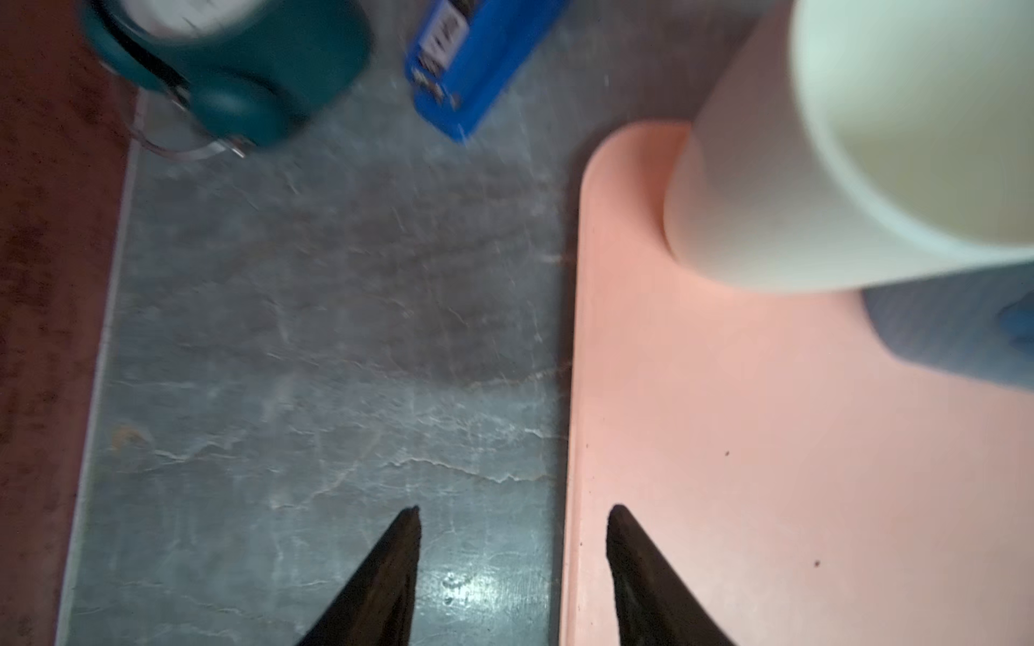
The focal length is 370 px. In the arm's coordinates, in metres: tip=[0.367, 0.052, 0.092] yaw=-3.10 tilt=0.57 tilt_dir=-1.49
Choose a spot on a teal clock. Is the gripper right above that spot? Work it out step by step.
Teal clock: at (224, 60)
Where the gripper would land: (514, 453)
Gap right in the image ≈ -0.111 m
Gap up in the image ≈ 0.151 m
Image right, in the arm's axes = (cos(yaw), sin(yaw)) = (cos(-3.10), sin(-3.10)) = (-0.999, -0.042)
Image up, in the arm's axes = (-sin(yaw), cos(yaw)) = (0.042, -0.999)
Move = gap right × image right + gap up × image up = -0.111 × (-0.999, -0.042) + 0.151 × (0.042, -0.999) = (0.117, -0.146) m
New position = tip + move = (0.367, 0.052) + (0.117, -0.146) = (0.484, -0.094) m
Length of the move = √(0.117² + (-0.146)²) = 0.187 m
Lined up (within 0.02 m)? 0.187 ≥ 0.02, so no
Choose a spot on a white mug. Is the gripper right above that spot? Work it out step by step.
White mug: at (838, 168)
Where the gripper would land: (514, 453)
Gap right in the image ≈ 0.068 m
Gap up in the image ≈ 0.077 m
Image right, in the arm's axes = (cos(yaw), sin(yaw)) = (cos(-3.10), sin(-3.10)) = (-0.999, -0.042)
Image up, in the arm's axes = (-sin(yaw), cos(yaw)) = (0.042, -0.999)
Move = gap right × image right + gap up × image up = 0.068 × (-0.999, -0.042) + 0.077 × (0.042, -0.999) = (-0.065, -0.080) m
New position = tip + move = (0.367, 0.052) + (-0.065, -0.080) = (0.302, -0.028) m
Length of the move = √((-0.065)² + (-0.080)²) = 0.103 m
Lined up (within 0.02 m)? 0.103 ≥ 0.02, so no
